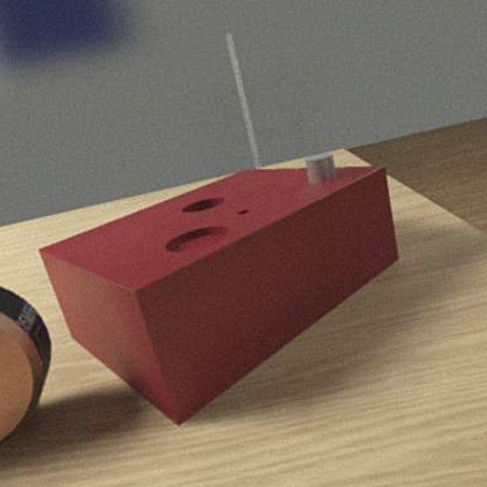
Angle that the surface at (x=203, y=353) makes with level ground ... 90°
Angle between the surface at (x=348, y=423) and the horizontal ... 0°
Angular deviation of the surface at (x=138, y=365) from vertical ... 0°
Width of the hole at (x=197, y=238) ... 4 cm
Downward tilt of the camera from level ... 19°
